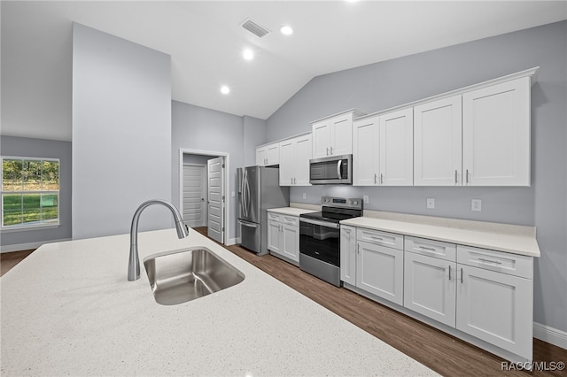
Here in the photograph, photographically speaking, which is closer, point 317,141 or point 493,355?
point 493,355

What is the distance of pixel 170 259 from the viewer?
1469 mm

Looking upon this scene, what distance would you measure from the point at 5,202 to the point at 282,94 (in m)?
6.07

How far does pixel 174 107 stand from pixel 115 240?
3060mm

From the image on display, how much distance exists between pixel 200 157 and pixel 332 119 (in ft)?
15.7

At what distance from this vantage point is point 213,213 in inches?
208

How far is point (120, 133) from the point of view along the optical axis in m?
2.40

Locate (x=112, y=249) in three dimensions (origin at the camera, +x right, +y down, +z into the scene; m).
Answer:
(-1.17, 0.41, 1.49)

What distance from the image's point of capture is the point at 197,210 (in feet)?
22.5

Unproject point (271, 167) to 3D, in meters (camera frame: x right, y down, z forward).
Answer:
(-0.25, -0.44, 4.62)

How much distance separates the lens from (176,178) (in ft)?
13.3

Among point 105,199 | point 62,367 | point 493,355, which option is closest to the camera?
point 62,367

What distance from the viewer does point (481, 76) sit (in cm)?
226

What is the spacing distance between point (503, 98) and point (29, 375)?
10.1 ft

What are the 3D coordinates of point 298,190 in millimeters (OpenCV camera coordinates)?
(292, 44, 4371)

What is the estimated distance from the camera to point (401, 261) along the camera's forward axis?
221 cm

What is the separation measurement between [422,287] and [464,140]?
57.4 inches

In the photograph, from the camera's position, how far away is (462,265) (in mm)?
1824

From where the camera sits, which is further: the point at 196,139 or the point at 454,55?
the point at 196,139

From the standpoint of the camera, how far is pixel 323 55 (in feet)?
10.1

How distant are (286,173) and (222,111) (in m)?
1.95

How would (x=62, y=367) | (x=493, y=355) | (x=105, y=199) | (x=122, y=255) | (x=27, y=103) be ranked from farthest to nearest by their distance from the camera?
(x=27, y=103), (x=105, y=199), (x=493, y=355), (x=122, y=255), (x=62, y=367)

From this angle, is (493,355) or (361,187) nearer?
(493,355)
